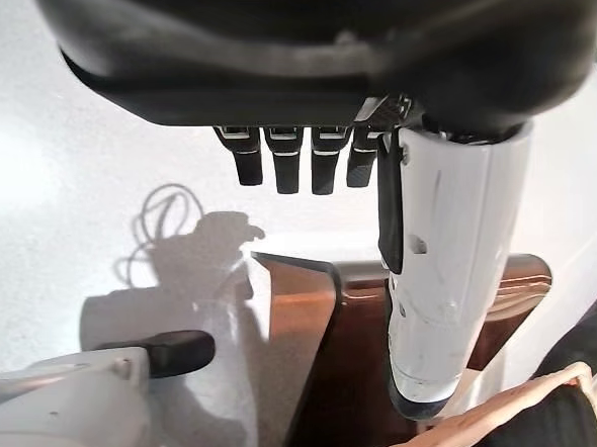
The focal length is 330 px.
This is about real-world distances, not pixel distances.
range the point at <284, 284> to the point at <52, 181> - 41 cm.
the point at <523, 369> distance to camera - 77 cm.
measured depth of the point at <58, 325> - 50 cm.
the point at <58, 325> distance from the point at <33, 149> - 28 cm.
